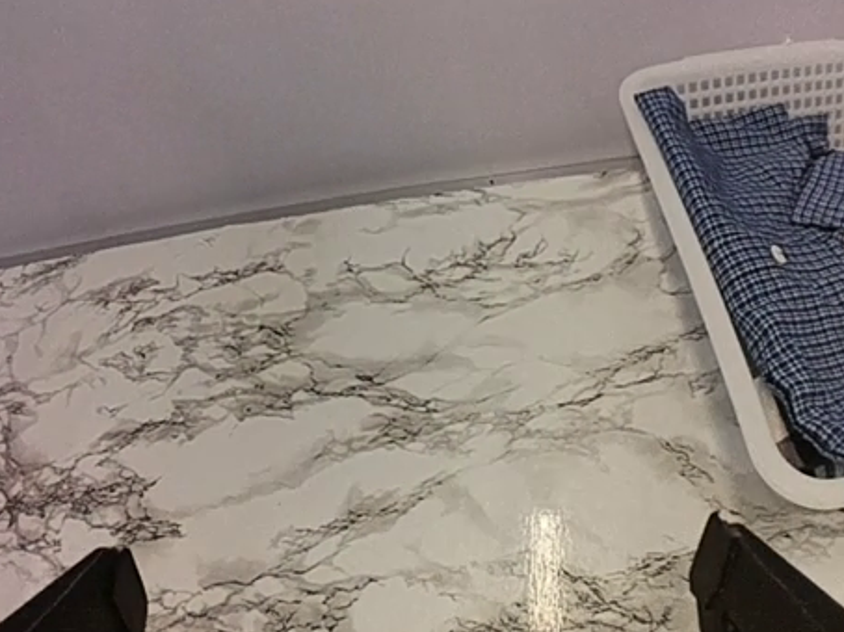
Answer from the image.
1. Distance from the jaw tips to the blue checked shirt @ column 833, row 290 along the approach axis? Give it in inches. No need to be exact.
9
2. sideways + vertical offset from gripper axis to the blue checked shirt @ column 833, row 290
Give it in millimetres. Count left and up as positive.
(-261, -67)
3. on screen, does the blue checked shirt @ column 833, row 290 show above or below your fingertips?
above
